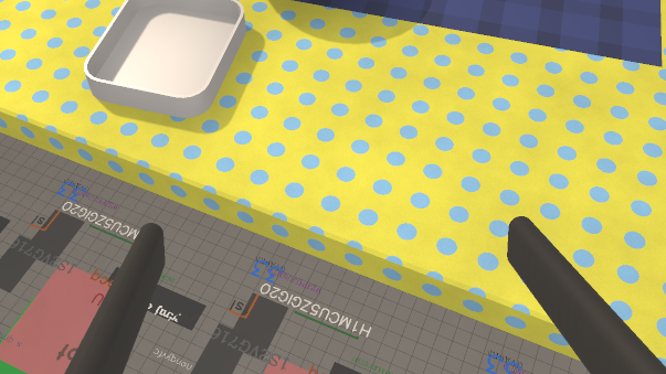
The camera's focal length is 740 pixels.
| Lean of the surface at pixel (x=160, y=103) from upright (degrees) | 0 |
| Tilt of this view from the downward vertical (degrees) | 36 |
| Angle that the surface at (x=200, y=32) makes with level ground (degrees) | 0 |
